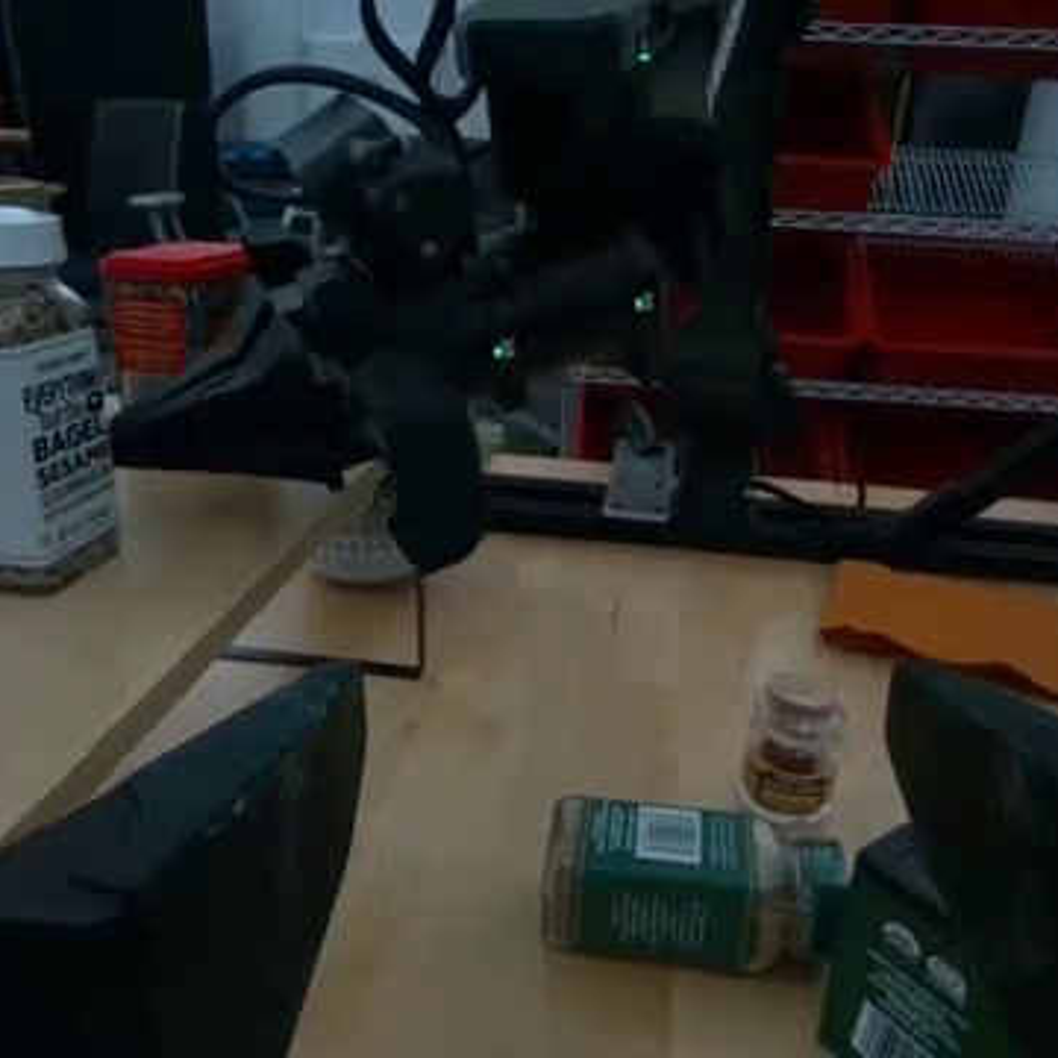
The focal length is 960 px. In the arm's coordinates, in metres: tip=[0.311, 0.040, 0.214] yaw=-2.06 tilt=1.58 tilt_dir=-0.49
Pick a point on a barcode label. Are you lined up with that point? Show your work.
Barcode label: pixel (665, 824)
Going straight down, the gripper lands: below the picture
Error right in the picture ~ 0.043 m
Error up in the picture ~ 0.202 m
Picture right, in the arm's axes = (cos(yaw), sin(yaw)) = (cos(-2.06), sin(-2.06)) = (-0.470, -0.883)
Picture up, in the arm's axes = (-sin(yaw), cos(yaw)) = (0.883, -0.470)
Move = error right * picture right + error up * picture up = 0.043 * (-0.470, -0.883) + 0.202 * (0.883, -0.470) = (0.158, -0.133) m
New position = tip + move = (0.311, 0.040) + (0.158, -0.133) = (0.469, -0.093) m
Length of the move = sqrt(0.158**2 + (-0.133)**2) = 0.207 m
Lined up (within 0.02 m)? 0.207 >= 0.02, so no
